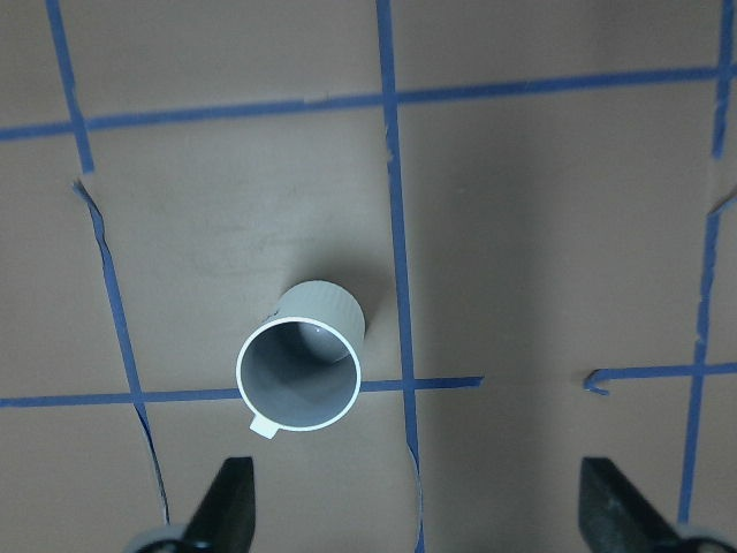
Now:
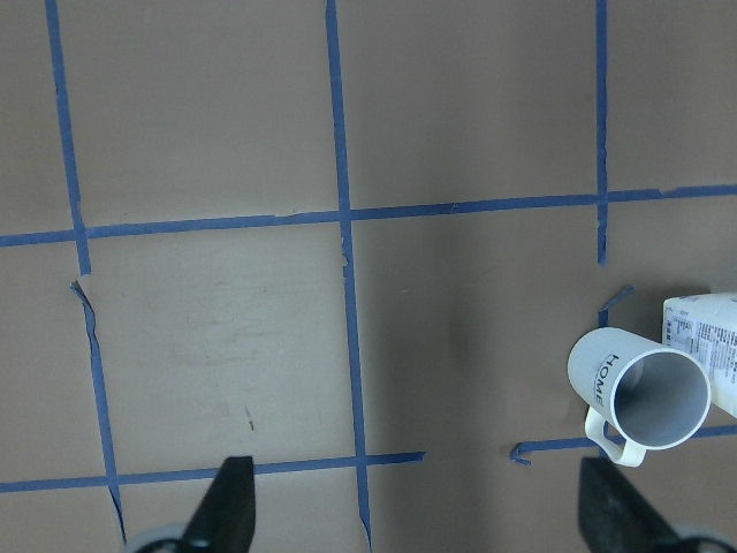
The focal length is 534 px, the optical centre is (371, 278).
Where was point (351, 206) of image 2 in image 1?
[397, 87]
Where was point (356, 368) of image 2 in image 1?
[403, 281]
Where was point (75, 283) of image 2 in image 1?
[78, 183]
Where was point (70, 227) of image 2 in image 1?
[67, 118]
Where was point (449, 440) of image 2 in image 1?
[511, 366]
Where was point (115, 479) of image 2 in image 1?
[140, 397]
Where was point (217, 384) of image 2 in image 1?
[244, 298]
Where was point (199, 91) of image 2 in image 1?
out of view
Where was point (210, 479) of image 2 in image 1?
[241, 401]
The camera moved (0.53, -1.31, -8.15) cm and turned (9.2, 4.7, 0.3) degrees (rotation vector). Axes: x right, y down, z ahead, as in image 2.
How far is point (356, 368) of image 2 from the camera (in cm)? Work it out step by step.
In image 1: (403, 281)
Lens distortion: small
Corrected for the turn = (403, 281) rotated by (-9.2, -4.7, -0.3) degrees = (359, 367)
Disparity in x = 359 - 356 = 3 px, too small to triangulate
Depth by eye: about 51.0 cm
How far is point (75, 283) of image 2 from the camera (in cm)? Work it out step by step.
In image 1: (78, 183)
Lens distortion: small
Corrected for the turn = (78, 183) rotated by (-9.2, -4.7, -0.3) degrees = (23, 269)
Disparity in x = 23 - 75 = -52 px
Pixels from centre = 23 - 371 = -348 px
Depth = (focal length * move right - pixels from centre * move ahead) / disparity = (534 * 0.53 - (-348) * (-8.15)) / (-52) = (283.02 - 2836.2) / (-52) = -2553.18 / (-52) = 49.1 cm
